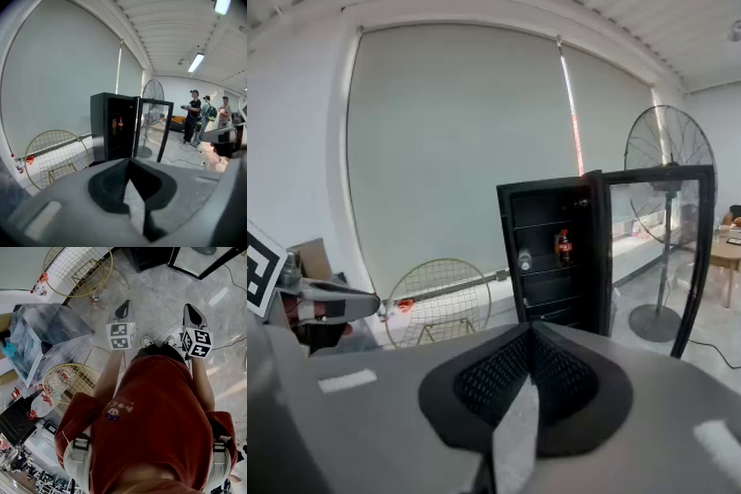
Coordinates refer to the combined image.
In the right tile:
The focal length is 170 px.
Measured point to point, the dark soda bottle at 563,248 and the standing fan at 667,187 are 49.8 centimeters apart.
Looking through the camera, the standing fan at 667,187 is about 33.2 centimeters away.
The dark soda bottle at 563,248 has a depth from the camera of 76.0 centimeters.
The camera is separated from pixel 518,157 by 106.2 centimeters.
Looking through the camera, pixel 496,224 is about 112.5 centimeters away.
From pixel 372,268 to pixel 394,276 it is 15.6 centimeters.
